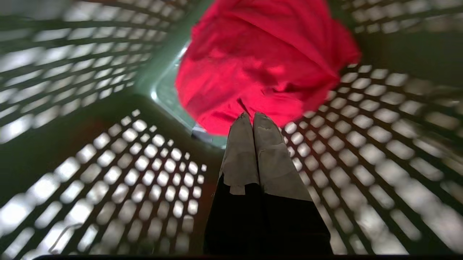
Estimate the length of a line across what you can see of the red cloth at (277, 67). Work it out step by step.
True size ≈ 23.8 cm
Opposite edges: (179, 67), (342, 67)
Apparent size = 342 - 179 = 163 px
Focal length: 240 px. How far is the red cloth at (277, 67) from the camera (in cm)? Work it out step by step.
Distance from the camera = focal length × true size / apparent size = 240 × 23.8 / 163 = 35.0 cm
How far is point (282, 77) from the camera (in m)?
0.334
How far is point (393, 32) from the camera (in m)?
0.271
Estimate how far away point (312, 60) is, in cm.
33.3
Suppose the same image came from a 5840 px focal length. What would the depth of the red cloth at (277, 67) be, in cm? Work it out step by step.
Distance from the camera = focal length × true size / apparent size = 5840 × 23.8 / 163 = 852.7 cm
